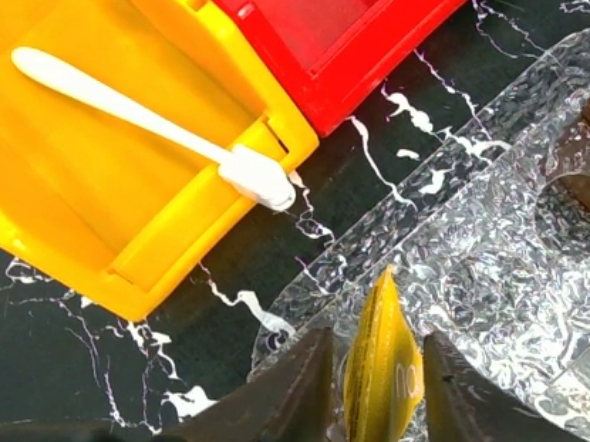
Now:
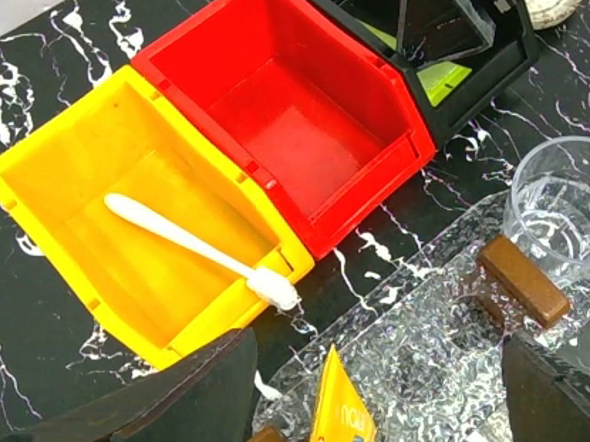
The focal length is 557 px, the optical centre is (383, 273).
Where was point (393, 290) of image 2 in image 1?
[437, 174]
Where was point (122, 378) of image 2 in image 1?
[68, 308]
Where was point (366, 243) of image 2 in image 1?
[396, 108]
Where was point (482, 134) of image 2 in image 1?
out of view
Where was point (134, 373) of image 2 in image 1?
[83, 301]
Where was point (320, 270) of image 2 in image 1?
[331, 150]
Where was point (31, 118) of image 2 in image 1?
out of view
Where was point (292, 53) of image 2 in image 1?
out of view
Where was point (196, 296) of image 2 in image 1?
[158, 193]
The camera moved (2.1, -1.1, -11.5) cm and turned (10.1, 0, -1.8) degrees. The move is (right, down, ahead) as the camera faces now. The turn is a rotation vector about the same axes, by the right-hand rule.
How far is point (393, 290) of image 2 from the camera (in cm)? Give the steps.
In image 1: (437, 174)
Lens distortion: small
Corrected for the turn = (437, 174) rotated by (-10.1, 0, 1.8) degrees = (438, 275)
Disparity in x = 438 - 393 = 45 px
Pixels from centre = 438 - 383 = 55 px
Depth = (focal length * move right - pixels from centre * move ahead) / disparity = (557 * 2.1 - 55 * (-11.5)) / 45 = (1169.7 - (-632.5)) / 45 = 1802.2 / 45 = 40.0 cm
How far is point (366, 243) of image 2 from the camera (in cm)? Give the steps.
In image 1: (396, 108)
Lens distortion: small
Corrected for the turn = (396, 108) rotated by (-10.1, 0, 1.8) degrees = (399, 211)
Disparity in x = 399 - 366 = 33 px
Pixels from centre = 399 - 383 = 16 px
Depth = (focal length * move right - pixels from centre * move ahead) / disparity = (557 * 2.1 - 16 * (-11.5)) / 33 = (1169.7 - (-184)) / 33 = 1353.7 / 33 = 41.0 cm
